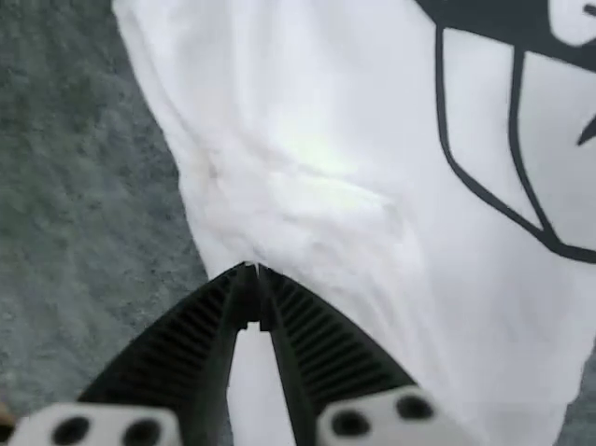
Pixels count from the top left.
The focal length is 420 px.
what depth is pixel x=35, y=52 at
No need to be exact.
Approx. 13 centimeters
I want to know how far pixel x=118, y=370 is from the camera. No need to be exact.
Approx. 9 centimeters
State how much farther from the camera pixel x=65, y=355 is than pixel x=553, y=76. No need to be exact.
Approx. 8 centimeters
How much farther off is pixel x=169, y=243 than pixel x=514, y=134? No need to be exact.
Approx. 3 centimeters
